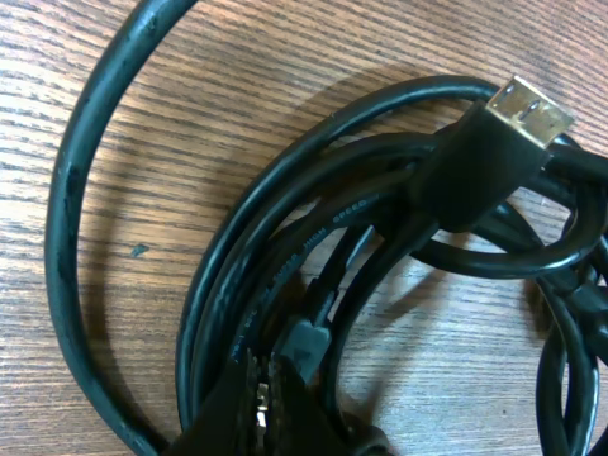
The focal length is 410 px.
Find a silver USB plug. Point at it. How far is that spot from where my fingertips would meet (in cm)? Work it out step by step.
Where the fingertips would meet: pixel (262, 374), depth ≈ 9.5 cm
Silver USB plug: pixel (521, 107), depth ≈ 6.7 cm
Ahead = object depth − fingertip depth = 6.7 − 9.5 = -2.8 cm
Right of the fingertips ≈ 4.3 cm
Down from the fingertips ≈ -5.4 cm
Distance = √(ahead² + right² + down²) = √((-2.8)² + 4.3² + (-5.4)²) = 7.4 cm
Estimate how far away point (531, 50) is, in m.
0.12
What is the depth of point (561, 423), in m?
0.12
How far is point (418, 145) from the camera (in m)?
0.09
